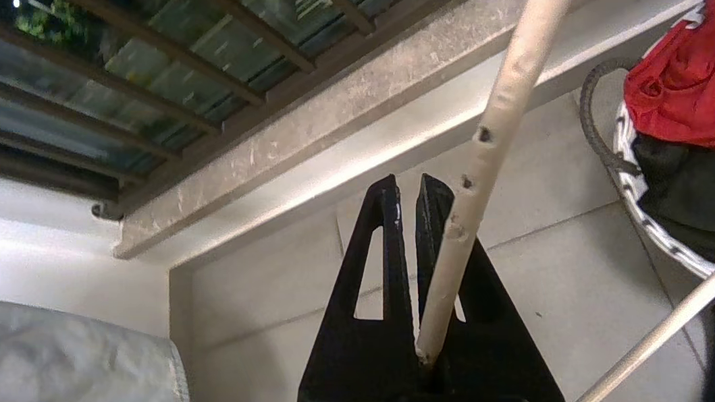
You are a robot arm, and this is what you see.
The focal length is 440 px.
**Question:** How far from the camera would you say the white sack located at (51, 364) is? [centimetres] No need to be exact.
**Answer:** 57cm

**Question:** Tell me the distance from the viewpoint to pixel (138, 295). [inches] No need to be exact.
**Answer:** 49in

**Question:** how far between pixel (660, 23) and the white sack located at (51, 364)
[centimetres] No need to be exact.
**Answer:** 107cm

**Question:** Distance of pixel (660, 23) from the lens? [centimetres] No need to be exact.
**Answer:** 74cm

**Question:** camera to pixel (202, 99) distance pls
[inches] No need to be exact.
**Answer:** 34in

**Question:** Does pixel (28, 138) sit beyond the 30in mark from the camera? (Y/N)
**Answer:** Y

